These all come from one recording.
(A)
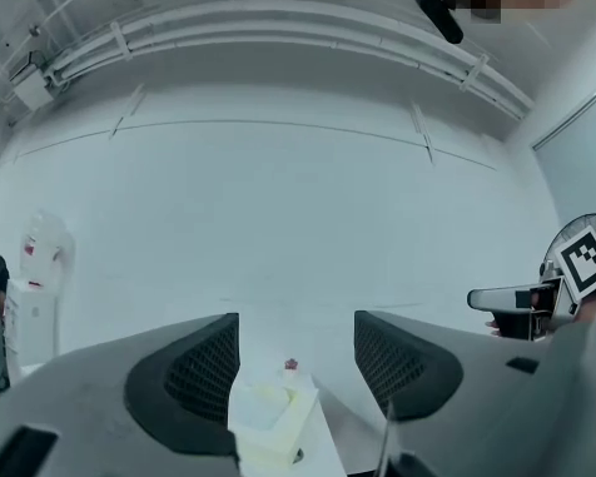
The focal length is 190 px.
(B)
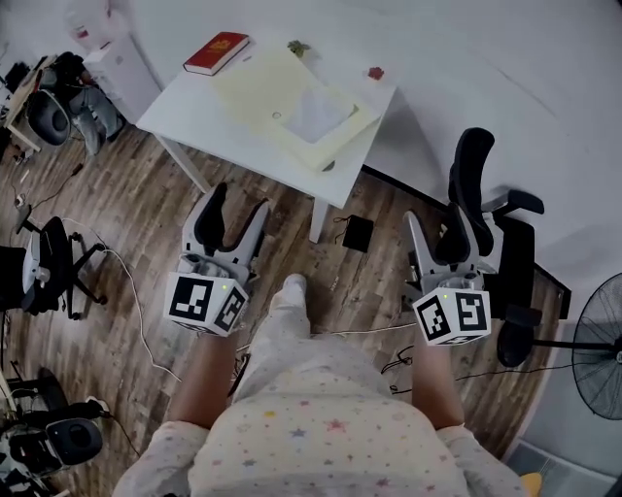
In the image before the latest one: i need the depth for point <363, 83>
135.9 centimeters
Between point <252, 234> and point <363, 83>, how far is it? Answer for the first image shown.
169.3 centimeters
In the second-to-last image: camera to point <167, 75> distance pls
120.8 centimeters
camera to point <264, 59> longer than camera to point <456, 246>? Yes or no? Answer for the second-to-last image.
yes
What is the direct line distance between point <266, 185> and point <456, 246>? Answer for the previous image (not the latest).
123.7 centimeters
